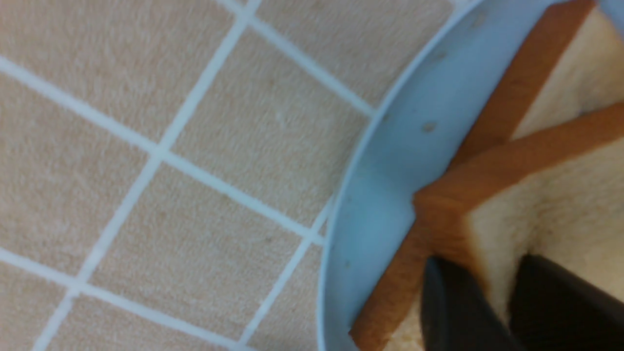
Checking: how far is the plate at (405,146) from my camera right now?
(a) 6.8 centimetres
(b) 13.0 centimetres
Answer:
b
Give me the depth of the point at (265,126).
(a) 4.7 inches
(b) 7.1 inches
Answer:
a
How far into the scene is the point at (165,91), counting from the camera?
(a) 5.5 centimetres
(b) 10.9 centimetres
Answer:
b
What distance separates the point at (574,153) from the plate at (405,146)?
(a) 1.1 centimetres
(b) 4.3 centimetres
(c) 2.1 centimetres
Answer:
b
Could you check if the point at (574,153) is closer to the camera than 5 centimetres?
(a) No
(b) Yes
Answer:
a
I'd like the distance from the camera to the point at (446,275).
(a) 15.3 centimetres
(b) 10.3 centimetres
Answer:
b
